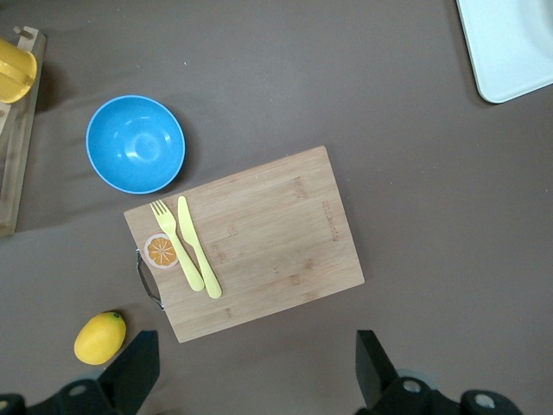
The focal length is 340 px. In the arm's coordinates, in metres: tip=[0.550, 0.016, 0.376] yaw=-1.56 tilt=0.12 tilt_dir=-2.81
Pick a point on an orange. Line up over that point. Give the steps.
Orange: at (160, 254)
Going straight down, the gripper lands at: (263, 203)
Gap right in the picture ≈ -0.165 m
Gap up in the picture ≈ -0.077 m
Picture right, in the arm's axes = (cos(yaw), sin(yaw)) = (cos(-1.56), sin(-1.56)) = (0.011, -1.000)
Picture up, in the arm's axes = (-sin(yaw), cos(yaw)) = (1.000, 0.011)
Move = gap right × picture right + gap up × picture up = -0.165 × (0.011, -1.000) + (-0.077) × (1.000, 0.011) = (-0.079, 0.164) m
Goal = tip + move = (0.550, 0.016) + (-0.079, 0.164) = (0.471, 0.180) m
Length of the move = √((-0.079)² + 0.164²) = 0.182 m
Lined up already (within 0.02 m)? 0.182 ≥ 0.02, so no
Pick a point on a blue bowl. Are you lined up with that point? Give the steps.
Blue bowl: at (135, 138)
Going straight down, the gripper lands at: (263, 203)
Gap right in the picture ≈ -0.188 m
Gap up in the picture ≈ 0.102 m
Picture right, in the arm's axes = (cos(yaw), sin(yaw)) = (cos(-1.56), sin(-1.56)) = (0.011, -1.000)
Picture up, in the arm's axes = (-sin(yaw), cos(yaw)) = (1.000, 0.011)
Move = gap right × picture right + gap up × picture up = -0.188 × (0.011, -1.000) + 0.102 × (1.000, 0.011) = (0.100, 0.189) m
Goal = tip + move = (0.550, 0.016) + (0.100, 0.189) = (0.650, 0.205) m
Length of the move = √(0.100² + 0.189²) = 0.214 m
Lined up (within 0.02 m)? 0.214 ≥ 0.02, so no
